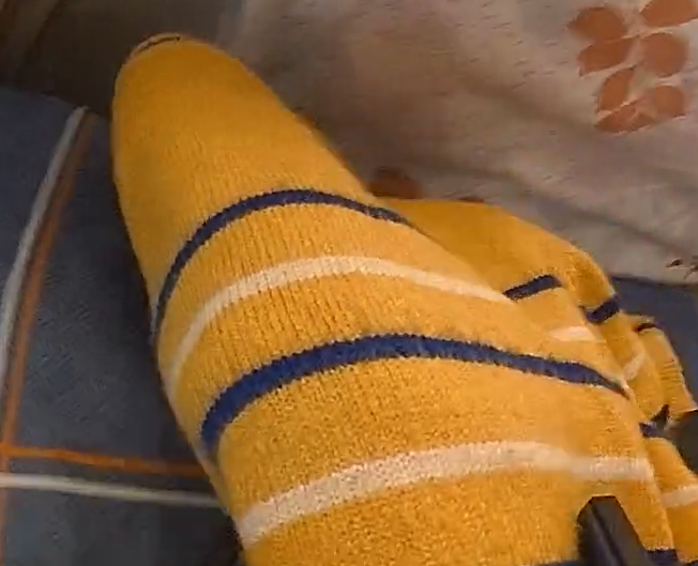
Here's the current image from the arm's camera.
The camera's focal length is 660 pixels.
the spot at column 103, row 178 distance from lens: 254 millimetres
depth of the spot at column 47, row 192: 236 millimetres
depth of the spot at column 329, row 251: 127 millimetres
the spot at column 127, row 34 depth from viewpoint: 310 millimetres
depth gap the spot at column 643, row 269 vs the spot at column 551, row 36: 166 millimetres
the spot at column 577, row 209 camera distance: 356 millimetres
